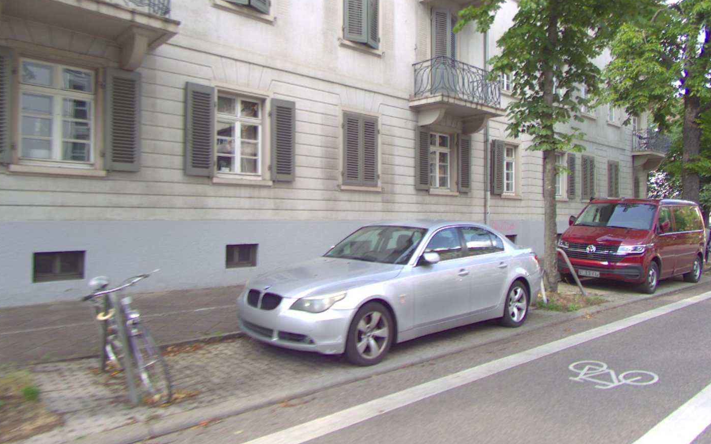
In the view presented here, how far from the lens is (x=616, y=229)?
1104 cm

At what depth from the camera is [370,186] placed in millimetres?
12406

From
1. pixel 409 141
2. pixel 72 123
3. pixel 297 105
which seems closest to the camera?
pixel 72 123

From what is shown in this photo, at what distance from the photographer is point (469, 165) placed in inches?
595

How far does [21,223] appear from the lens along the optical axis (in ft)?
24.0

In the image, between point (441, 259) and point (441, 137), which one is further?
point (441, 137)

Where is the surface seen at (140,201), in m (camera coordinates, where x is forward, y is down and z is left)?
(8.57, -0.36, 3.76)

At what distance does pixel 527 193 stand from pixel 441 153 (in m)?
4.05

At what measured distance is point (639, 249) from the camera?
10.6 m

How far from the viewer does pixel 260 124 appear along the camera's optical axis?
10.4 m

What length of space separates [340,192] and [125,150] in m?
4.97

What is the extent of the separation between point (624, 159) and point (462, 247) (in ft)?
61.7

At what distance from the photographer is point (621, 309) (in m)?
9.00

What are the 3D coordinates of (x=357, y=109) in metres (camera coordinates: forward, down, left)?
(12.11, -2.61, -0.03)

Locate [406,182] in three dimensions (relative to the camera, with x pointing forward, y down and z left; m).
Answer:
(13.32, -1.00, -1.32)

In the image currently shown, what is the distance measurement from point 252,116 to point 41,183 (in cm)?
445

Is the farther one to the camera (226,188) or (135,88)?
(226,188)

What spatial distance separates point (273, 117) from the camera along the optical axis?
10340 millimetres

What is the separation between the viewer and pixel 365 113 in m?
12.3

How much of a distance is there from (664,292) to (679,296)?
358 millimetres

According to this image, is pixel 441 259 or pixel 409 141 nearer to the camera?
pixel 441 259

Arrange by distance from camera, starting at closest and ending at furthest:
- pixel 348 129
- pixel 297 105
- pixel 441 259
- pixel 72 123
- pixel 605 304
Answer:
pixel 441 259, pixel 72 123, pixel 605 304, pixel 297 105, pixel 348 129

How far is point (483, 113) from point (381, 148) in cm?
369
